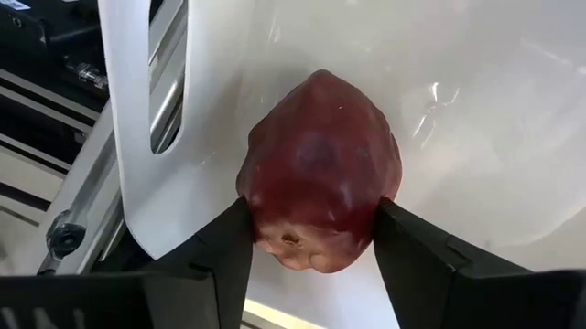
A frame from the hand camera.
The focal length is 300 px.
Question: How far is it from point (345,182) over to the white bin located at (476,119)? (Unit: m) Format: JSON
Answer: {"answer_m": 0.075}

